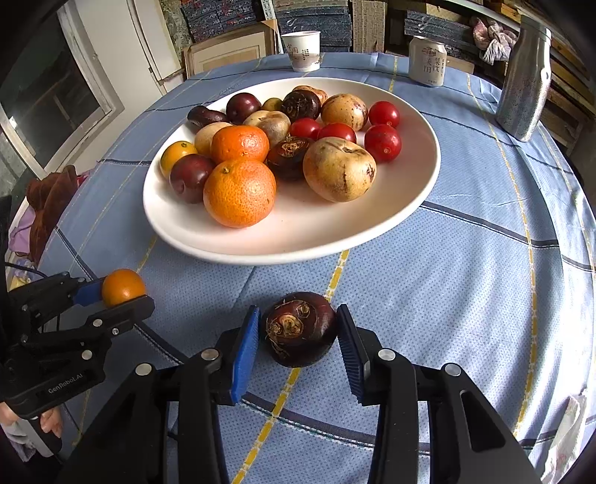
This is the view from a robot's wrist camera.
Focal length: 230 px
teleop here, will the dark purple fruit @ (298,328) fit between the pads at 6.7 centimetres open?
yes
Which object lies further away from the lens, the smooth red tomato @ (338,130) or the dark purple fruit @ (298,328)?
The smooth red tomato is deeper.
